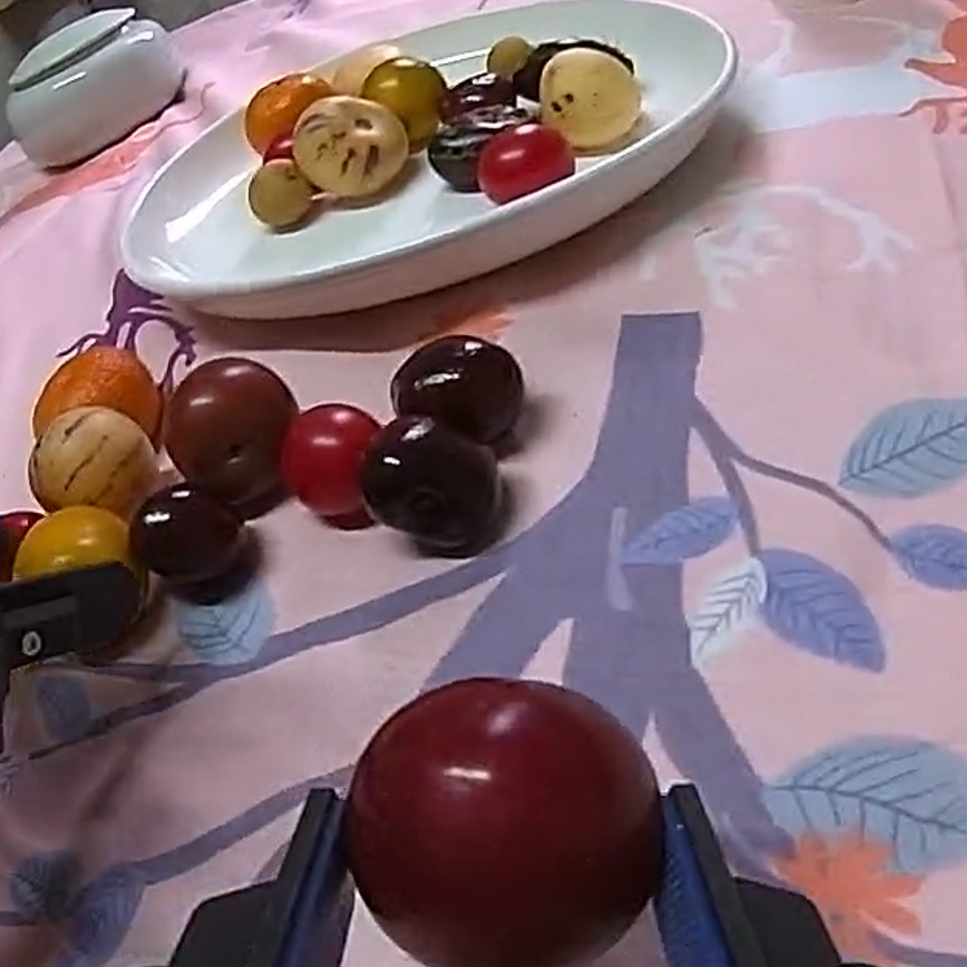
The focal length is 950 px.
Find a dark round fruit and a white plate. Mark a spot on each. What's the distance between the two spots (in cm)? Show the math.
Dark round fruit: at (431, 481), depth ≈ 21.2 cm
White plate: at (192, 244), depth ≈ 36.7 cm
Gap across the image ≈ 16.4 cm
Depth gap = 36.7 - 21.2 = 15.5 cm
Distance = sqrt(gap across the image^2 + depth gap^2) = sqrt(16.4^2 + 15.5^2) = 22.6 cm
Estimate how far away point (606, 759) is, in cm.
11.3
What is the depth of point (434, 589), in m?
0.22
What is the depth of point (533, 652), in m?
0.20
